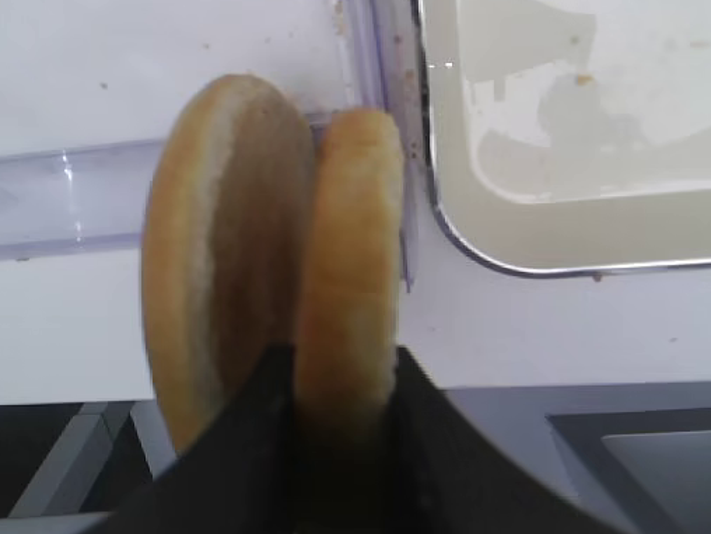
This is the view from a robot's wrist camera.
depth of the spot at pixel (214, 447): 3.3 in
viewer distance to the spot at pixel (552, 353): 9.1 in
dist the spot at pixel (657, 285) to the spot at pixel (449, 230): 3.0 in
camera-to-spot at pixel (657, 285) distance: 8.5 in
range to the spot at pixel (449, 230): 7.2 in
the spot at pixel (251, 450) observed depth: 3.3 in
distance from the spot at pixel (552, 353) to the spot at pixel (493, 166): 2.8 in
